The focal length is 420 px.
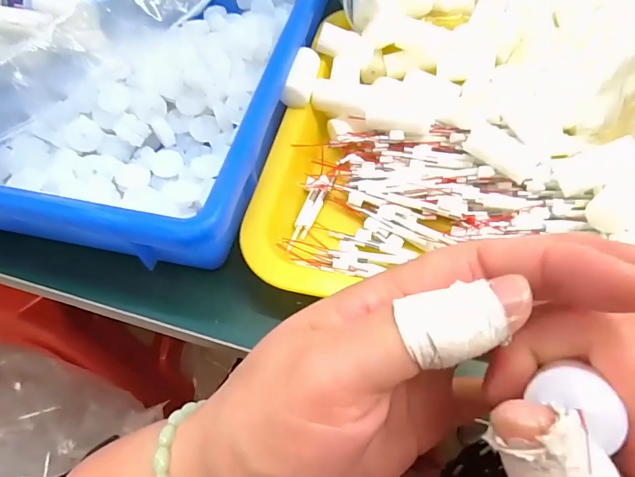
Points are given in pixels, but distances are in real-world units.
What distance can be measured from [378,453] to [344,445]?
0.139 feet

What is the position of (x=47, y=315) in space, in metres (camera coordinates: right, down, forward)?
(-0.365, 0.104, 0.563)

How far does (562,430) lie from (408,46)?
295 millimetres

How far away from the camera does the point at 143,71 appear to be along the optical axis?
30.2 cm

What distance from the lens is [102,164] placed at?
273 mm

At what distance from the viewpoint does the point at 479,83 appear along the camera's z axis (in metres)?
0.310

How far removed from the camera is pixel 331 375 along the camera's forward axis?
0.108m

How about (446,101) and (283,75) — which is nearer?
(283,75)

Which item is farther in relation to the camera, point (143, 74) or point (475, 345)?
point (143, 74)

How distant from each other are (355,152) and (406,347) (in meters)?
0.201

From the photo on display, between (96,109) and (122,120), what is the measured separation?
20 millimetres

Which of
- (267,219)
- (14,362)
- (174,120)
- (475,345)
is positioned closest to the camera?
(475,345)

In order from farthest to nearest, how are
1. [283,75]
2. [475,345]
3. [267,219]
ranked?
1. [283,75]
2. [267,219]
3. [475,345]

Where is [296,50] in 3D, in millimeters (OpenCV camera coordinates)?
(-14, -127, 281)

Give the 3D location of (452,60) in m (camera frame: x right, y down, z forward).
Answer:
(0.102, -0.134, 0.313)

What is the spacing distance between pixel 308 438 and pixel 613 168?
0.748ft

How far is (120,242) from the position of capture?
0.717 ft

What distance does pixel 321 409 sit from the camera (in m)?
0.107

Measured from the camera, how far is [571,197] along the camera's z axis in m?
0.249

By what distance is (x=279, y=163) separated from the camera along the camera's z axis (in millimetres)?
259

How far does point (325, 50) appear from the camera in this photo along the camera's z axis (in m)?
0.304

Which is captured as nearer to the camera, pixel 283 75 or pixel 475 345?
pixel 475 345

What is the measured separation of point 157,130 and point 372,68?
0.169 meters
